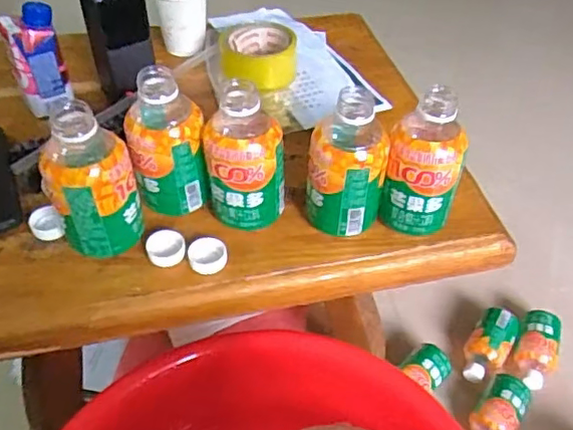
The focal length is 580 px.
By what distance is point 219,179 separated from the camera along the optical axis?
49.1 cm

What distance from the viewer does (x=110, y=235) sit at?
48.3 centimetres

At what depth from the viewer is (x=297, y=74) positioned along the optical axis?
0.72 m

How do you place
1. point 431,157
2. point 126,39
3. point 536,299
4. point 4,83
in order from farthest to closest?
point 536,299 → point 4,83 → point 126,39 → point 431,157

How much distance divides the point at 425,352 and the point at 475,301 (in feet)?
0.63

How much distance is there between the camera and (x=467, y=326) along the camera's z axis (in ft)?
3.41

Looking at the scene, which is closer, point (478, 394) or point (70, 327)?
point (70, 327)

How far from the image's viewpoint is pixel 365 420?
1.658 ft

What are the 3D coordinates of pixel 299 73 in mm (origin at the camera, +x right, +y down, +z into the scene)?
(16, -176, 719)

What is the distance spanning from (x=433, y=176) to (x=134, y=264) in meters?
0.26

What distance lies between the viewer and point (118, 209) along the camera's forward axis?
0.47 metres

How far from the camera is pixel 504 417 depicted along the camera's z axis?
84.5 centimetres

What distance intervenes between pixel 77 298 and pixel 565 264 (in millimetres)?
986

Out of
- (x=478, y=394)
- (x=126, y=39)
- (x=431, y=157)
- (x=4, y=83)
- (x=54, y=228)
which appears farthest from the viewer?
(x=478, y=394)

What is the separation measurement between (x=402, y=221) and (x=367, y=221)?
3.2 cm

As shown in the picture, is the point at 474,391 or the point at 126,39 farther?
the point at 474,391

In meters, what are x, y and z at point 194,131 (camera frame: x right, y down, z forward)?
(-0.077, -0.070, 0.486)

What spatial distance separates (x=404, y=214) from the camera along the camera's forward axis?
50.6 centimetres

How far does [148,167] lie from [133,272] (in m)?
0.09

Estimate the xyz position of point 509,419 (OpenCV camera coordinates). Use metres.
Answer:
(0.331, 0.303, 0.841)

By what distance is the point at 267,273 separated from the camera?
50.4cm

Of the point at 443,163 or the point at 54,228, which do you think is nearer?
the point at 443,163

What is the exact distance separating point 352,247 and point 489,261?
5.32 inches
